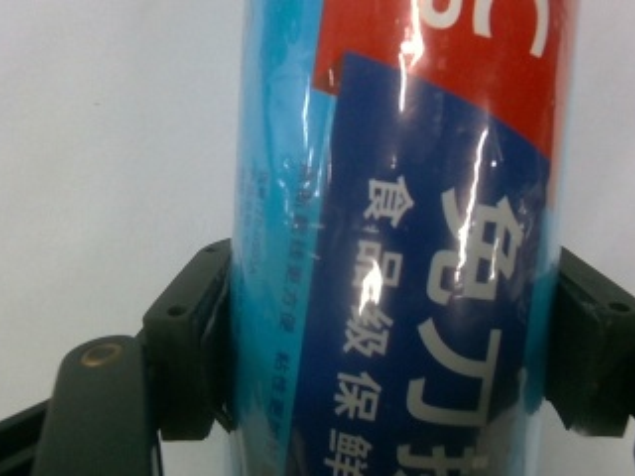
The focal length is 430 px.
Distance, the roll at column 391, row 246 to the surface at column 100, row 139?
10.3 cm
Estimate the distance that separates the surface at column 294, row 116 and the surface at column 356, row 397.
4.0 cm
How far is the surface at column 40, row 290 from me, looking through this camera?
12.5 cm
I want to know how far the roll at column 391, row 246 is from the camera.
5.7 cm
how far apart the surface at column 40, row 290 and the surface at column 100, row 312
1.8 cm
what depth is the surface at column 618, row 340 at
6.5 cm
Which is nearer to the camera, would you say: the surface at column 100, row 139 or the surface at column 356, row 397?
the surface at column 356, row 397
